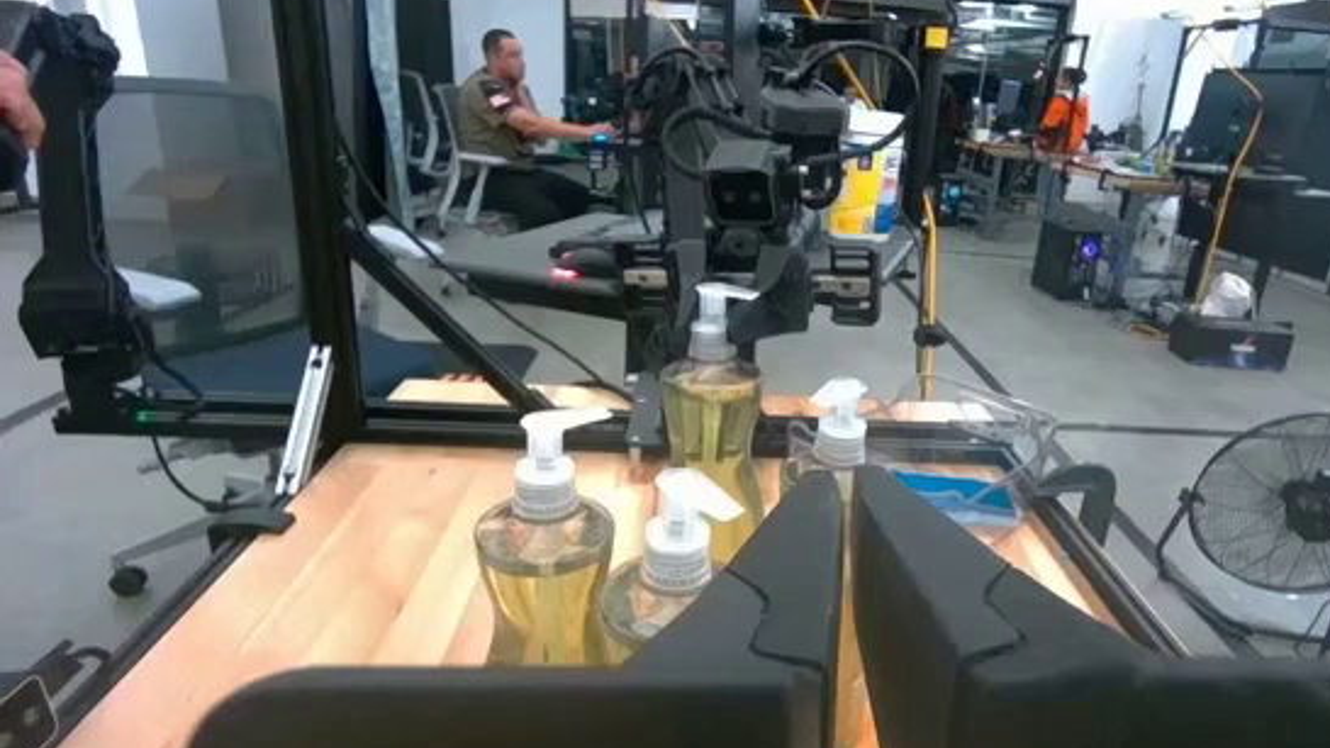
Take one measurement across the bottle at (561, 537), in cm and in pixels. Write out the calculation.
Actual span ≈ 6.0 cm
Endpoints: (476, 537), (612, 537)
Span in the image = 612 - 476 = 136 px
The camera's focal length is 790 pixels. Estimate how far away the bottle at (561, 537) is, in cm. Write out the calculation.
Depth = focal length · actual span / span in the image = 790 · 6.0 / 136 = 34.9 cm
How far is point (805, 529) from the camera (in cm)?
8.3
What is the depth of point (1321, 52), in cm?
508.7
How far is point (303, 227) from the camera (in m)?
0.75
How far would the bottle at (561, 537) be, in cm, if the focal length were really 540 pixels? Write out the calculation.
Depth = focal length · actual span / span in the image = 540 · 6.0 / 136 = 23.8 cm
